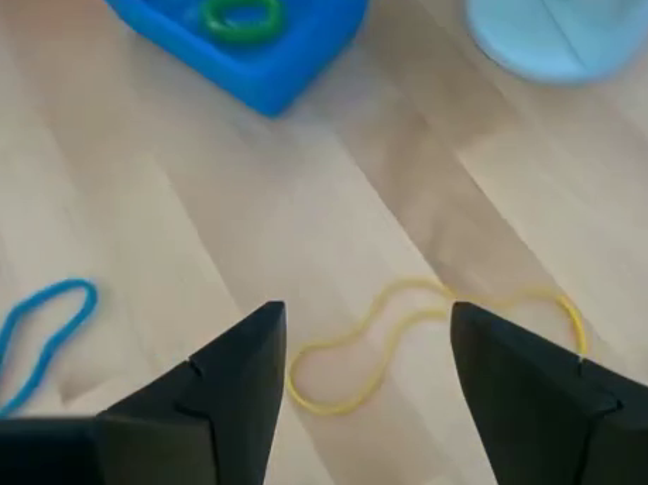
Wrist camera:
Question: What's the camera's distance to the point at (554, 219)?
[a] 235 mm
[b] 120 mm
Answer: a

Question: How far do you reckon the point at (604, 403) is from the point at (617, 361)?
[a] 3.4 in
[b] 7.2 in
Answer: b

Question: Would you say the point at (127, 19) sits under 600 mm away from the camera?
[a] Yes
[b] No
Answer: a

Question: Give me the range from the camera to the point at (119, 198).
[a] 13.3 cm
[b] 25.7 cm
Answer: b

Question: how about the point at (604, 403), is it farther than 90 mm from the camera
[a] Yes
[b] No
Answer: b

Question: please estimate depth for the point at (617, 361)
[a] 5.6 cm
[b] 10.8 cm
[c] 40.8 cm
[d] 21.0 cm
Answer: d

